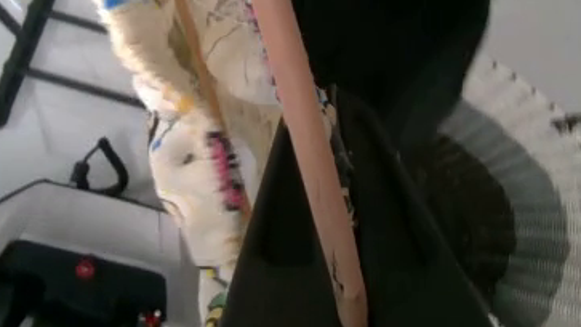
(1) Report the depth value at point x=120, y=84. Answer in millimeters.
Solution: Approximately 1165 millimeters.
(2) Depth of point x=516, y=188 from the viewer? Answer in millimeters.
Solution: Approximately 1017 millimeters.
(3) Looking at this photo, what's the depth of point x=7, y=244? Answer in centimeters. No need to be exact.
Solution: Approximately 84 centimeters.
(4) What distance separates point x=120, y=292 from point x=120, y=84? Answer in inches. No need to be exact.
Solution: Approximately 20 inches.
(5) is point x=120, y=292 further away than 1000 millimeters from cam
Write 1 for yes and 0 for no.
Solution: 0
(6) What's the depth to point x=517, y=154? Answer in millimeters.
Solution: Approximately 976 millimeters.
